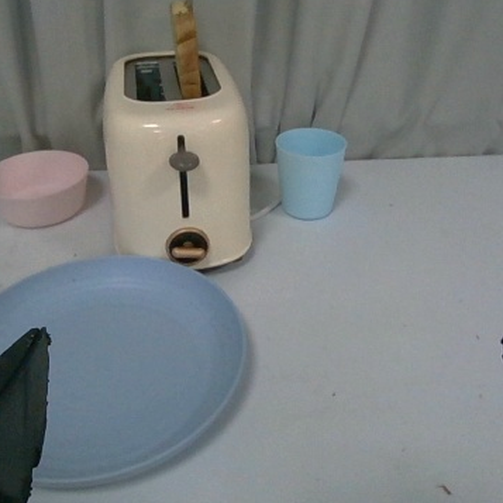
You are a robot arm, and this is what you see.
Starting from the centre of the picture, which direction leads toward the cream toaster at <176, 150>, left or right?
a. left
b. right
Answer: a
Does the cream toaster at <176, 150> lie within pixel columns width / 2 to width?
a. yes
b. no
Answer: b
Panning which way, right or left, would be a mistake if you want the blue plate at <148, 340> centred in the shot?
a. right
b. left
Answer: a
